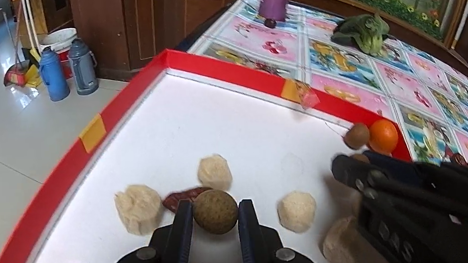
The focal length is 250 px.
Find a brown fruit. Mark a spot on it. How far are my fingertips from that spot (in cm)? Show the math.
Where the fingertips would meet: pixel (213, 210), depth ≈ 13.1 cm
Brown fruit: pixel (215, 211), depth ≈ 11.2 cm
Ahead = object depth - fingertip depth = 11.2 - 13.1 = -1.9 cm
Right of the fingertips ≈ 0.1 cm
Down from the fingertips ≈ -0.4 cm
Straight-line distance = √(ahead² + right² + down²) = √((-1.9)² + 0.1² + (-0.4)²) = 1.9 cm
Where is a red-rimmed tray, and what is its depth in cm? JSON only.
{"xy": [88, 138], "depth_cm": 15.5}
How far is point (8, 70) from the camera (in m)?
1.503
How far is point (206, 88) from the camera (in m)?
0.244
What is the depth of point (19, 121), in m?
1.256
